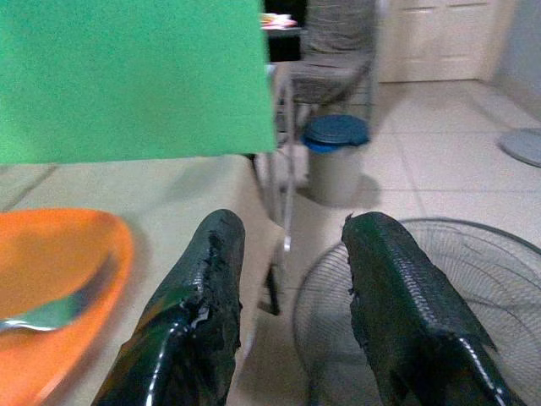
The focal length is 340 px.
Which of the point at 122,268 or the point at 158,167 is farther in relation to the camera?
the point at 158,167

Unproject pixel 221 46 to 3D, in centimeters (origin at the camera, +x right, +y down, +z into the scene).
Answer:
(-4.3, -13.4, 30.0)

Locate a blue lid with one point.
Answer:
(336, 132)

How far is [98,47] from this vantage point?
31.4 cm

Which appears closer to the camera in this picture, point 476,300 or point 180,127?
point 180,127

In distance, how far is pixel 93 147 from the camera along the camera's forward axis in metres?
0.38

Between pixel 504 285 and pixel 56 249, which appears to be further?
pixel 504 285

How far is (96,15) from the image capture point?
0.975ft

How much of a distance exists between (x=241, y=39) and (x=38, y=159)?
0.28m

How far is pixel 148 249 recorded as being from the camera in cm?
26.0

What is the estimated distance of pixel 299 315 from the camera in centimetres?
57.9

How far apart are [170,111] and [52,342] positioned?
0.743ft

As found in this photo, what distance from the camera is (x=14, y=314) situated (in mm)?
210

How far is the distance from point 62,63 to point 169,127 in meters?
0.11

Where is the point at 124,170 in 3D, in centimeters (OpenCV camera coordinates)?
(-15.6, -3.2, 36.8)

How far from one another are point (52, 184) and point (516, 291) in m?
0.61

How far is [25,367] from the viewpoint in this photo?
18.3 centimetres

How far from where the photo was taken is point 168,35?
0.986 feet
